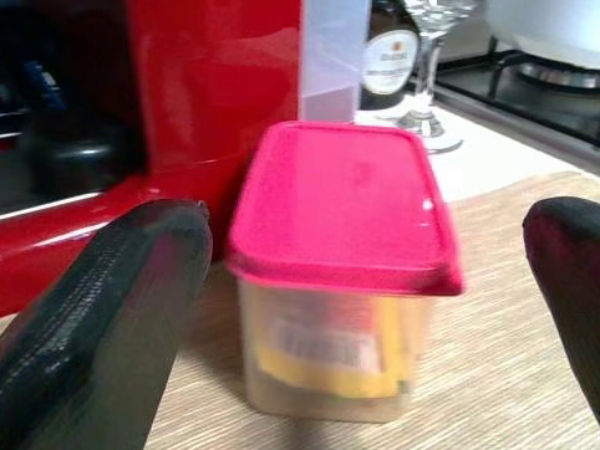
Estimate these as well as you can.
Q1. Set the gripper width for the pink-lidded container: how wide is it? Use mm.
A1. 64 millimeters or so.

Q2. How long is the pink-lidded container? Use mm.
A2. I'd put the pink-lidded container at 111 millimeters.

